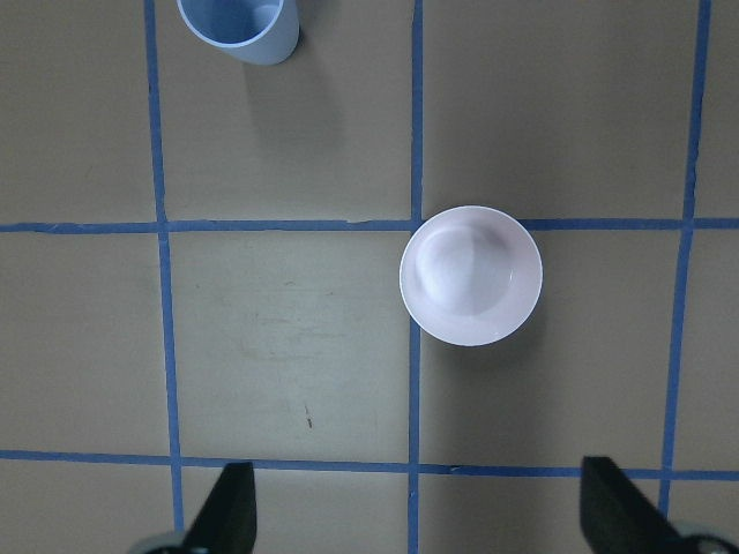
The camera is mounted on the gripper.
The depth of pixel (193, 468) is 549 mm.
The depth of pixel (598, 182) is 474 mm.
The depth of pixel (125, 377) is 538 mm.
The depth of the pale pink bowl located at (471, 276) is 490 mm.
